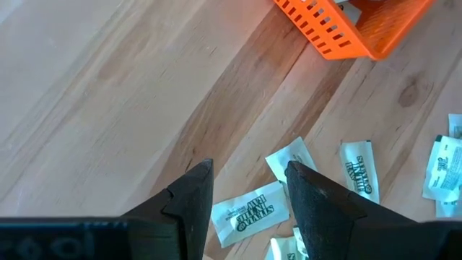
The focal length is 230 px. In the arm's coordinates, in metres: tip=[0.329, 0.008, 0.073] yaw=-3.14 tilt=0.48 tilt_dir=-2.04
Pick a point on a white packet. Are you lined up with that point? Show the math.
White packet: at (249, 212)
Going straight down, the gripper lands at: (223, 164)
Gap right in the image ≈ 0.021 m
Gap up in the image ≈ -0.039 m
Image right, in the arm's axes = (cos(yaw), sin(yaw)) = (cos(-3.14), sin(-3.14)) = (-1.000, -0.002)
Image up, in the arm's axes = (-sin(yaw), cos(yaw)) = (0.002, -1.000)
Move = gap right × image right + gap up × image up = 0.021 × (-1.000, -0.002) + (-0.039) × (0.002, -1.000) = (-0.021, 0.039) m
New position = tip + move = (0.329, 0.008) + (-0.021, 0.039) = (0.308, 0.047) m
Distance to move = √((-0.021)² + 0.039²) = 0.044 m
Lined up (within 0.02 m)? 0.044 ≥ 0.02, so no
